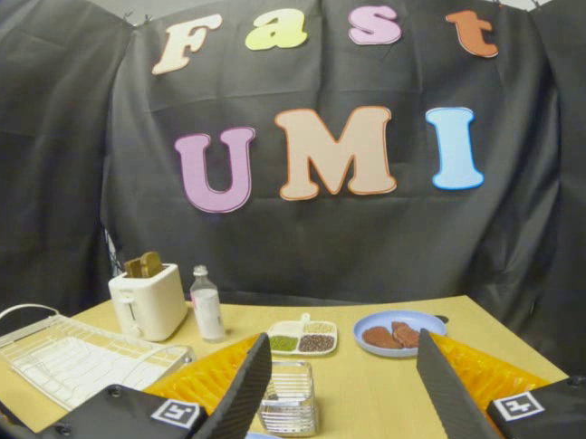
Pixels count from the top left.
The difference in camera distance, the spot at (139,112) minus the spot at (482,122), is twenty-six centimetres.
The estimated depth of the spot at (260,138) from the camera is ninety-three centimetres.
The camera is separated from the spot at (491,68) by seventy-one centimetres.
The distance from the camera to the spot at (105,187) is one hundred one centimetres.
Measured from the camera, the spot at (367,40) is eighty-three centimetres away.
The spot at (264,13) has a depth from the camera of eighty-nine centimetres.
